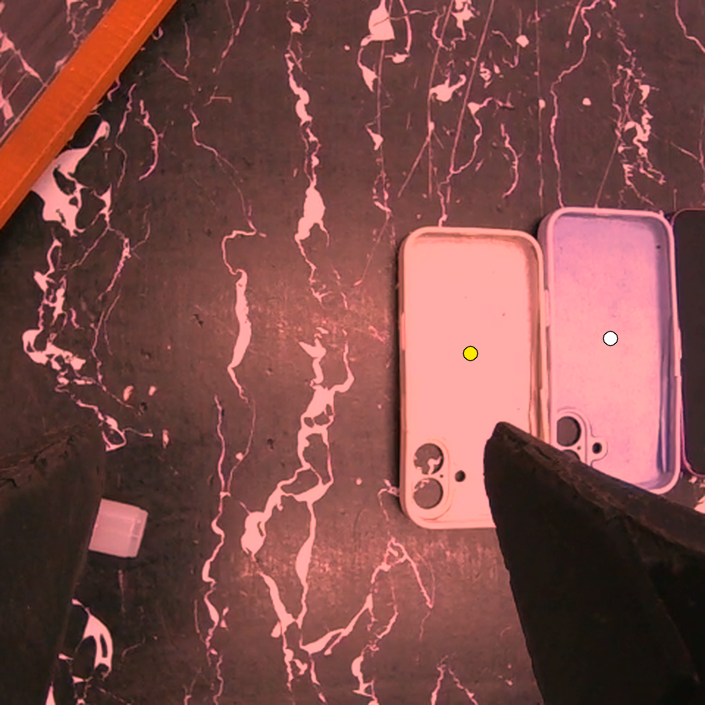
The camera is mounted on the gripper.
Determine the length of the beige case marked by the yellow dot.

That's around 6.1 inches.

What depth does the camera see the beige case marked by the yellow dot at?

Estimated at 12.9 inches.

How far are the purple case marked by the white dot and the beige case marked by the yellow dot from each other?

The distance is about 3.1 inches.

